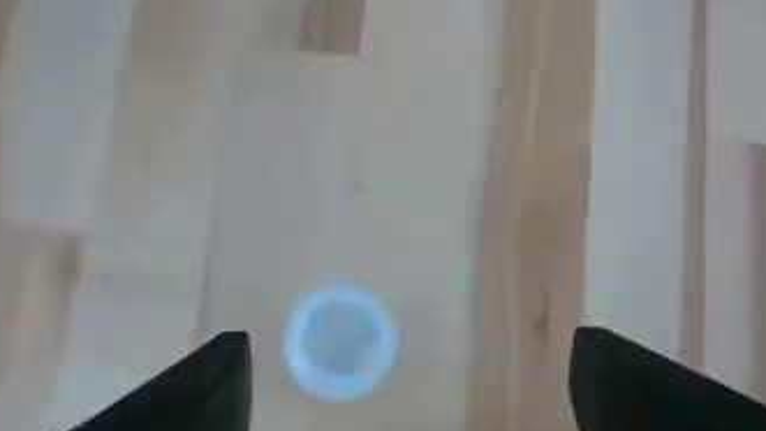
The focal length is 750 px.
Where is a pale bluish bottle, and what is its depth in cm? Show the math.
Location: (341, 341)
Edge pixels: (340, 286), (340, 399)
Apparent span = 399 - 286 = 113 px
Actual span ≈ 3.0 cm
Distance from the camera = focal length · actual span / apparent span = 750 · 3.0 / 113 = 19.9 cm
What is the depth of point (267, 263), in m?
0.266
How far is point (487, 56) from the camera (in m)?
0.287
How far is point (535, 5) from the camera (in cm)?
29.3
